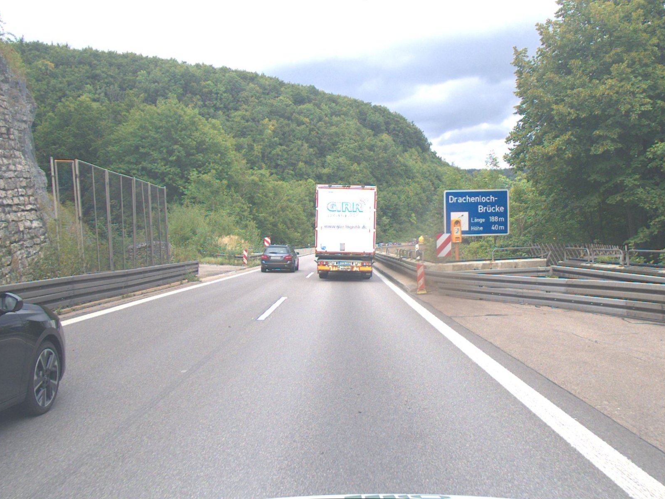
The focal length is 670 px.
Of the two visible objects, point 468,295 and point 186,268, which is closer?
point 468,295

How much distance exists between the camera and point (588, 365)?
8.49 metres

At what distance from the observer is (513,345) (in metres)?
10.4

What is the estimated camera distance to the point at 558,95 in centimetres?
2144

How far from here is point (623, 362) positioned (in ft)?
28.2

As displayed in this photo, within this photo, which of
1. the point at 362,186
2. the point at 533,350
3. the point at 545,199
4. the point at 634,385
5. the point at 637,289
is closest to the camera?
the point at 634,385

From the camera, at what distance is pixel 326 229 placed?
90.4ft

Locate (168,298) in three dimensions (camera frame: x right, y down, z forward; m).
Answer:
(-4.43, 1.25, 18.35)

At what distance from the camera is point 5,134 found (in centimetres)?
1706

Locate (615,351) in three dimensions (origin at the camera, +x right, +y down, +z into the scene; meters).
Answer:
(4.04, 1.39, 9.41)

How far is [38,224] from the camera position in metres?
17.2

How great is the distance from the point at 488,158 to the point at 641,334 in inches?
1222

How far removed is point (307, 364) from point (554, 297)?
9435 millimetres

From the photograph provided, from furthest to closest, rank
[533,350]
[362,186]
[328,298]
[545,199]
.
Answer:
1. [545,199]
2. [362,186]
3. [328,298]
4. [533,350]

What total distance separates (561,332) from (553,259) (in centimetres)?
1367

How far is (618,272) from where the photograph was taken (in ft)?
51.7

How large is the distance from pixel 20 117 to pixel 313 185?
21.3 m

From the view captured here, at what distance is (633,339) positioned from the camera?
10498 mm

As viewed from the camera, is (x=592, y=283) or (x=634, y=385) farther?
(x=592, y=283)

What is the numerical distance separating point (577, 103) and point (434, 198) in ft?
76.4

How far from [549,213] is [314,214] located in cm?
1044

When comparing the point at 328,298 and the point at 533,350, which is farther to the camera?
the point at 328,298

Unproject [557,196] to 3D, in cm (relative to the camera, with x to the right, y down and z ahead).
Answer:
(1003, -224, 2944)
